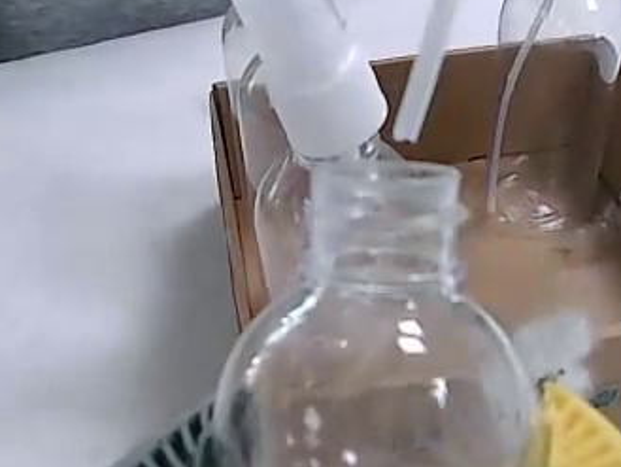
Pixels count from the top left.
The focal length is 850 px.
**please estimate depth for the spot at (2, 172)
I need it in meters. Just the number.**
0.380

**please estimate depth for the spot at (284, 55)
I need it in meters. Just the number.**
0.160

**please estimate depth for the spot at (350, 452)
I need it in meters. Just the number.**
0.123

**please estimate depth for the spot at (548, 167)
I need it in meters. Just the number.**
0.310

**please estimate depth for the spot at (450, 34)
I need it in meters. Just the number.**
0.434

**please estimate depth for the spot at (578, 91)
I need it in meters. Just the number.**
0.286

